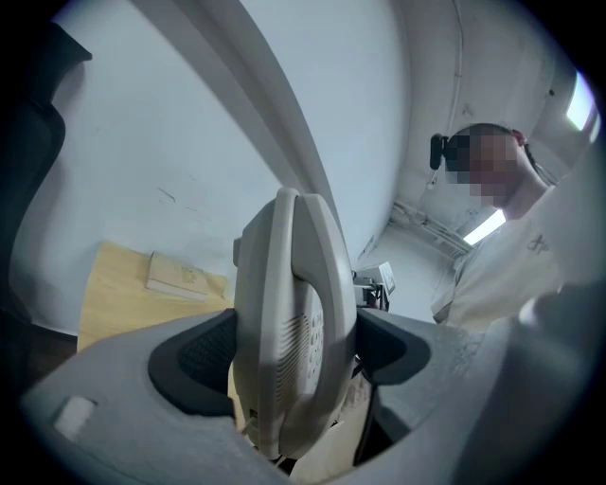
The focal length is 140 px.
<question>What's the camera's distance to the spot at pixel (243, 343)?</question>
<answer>It's about 7.2 cm away.</answer>
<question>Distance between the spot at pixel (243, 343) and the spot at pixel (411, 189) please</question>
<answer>Just about 297.5 cm.</answer>
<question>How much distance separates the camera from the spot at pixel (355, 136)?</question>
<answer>About 66.1 cm from the camera.</answer>
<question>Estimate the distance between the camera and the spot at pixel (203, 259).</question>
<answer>The depth is 60.1 cm.</answer>
